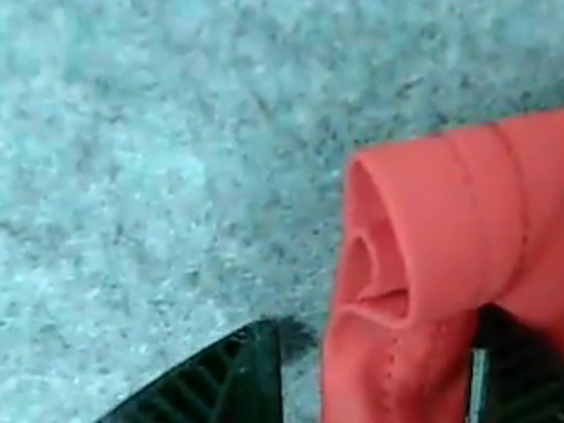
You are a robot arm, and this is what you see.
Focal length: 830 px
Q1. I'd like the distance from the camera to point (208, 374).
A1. That's 0.112 m.

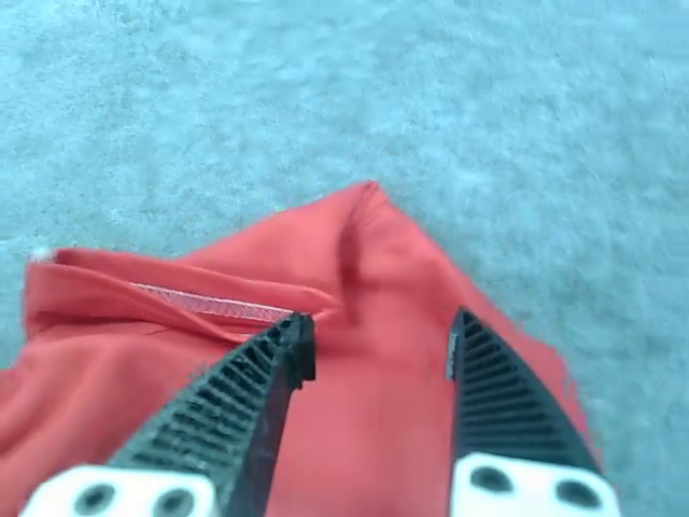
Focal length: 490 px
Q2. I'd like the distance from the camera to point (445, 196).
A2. That's 0.189 m.

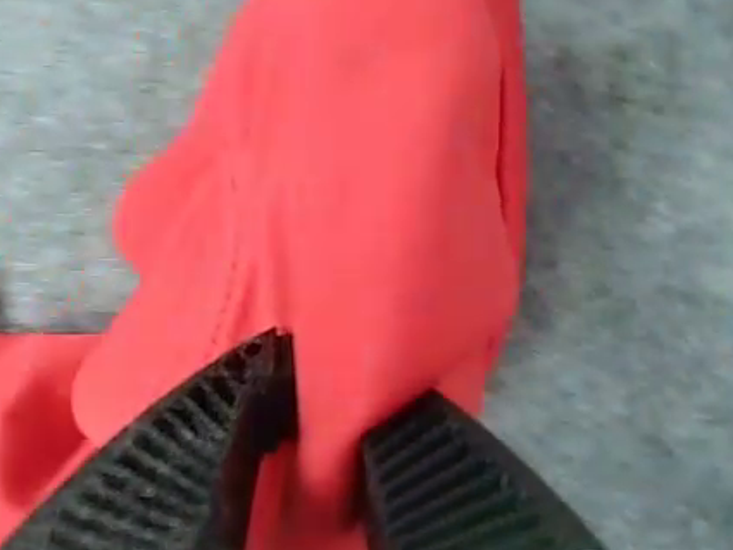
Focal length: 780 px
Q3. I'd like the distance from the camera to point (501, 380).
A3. That's 0.229 m.

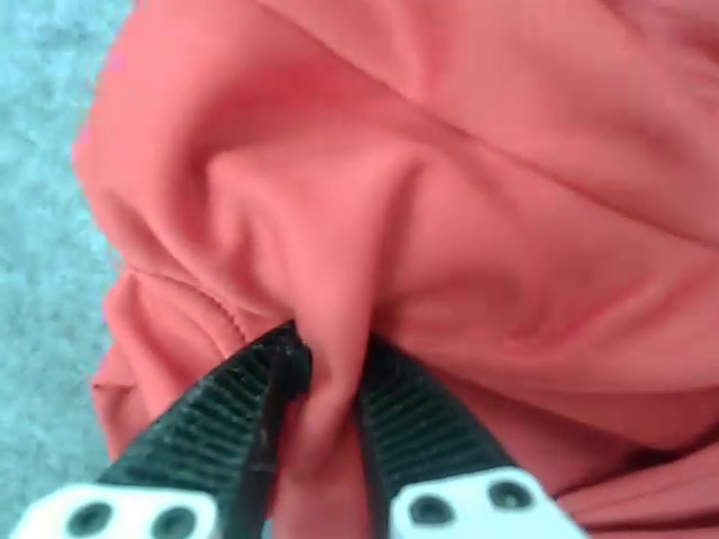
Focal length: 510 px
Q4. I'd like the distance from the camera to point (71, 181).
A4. That's 0.112 m.

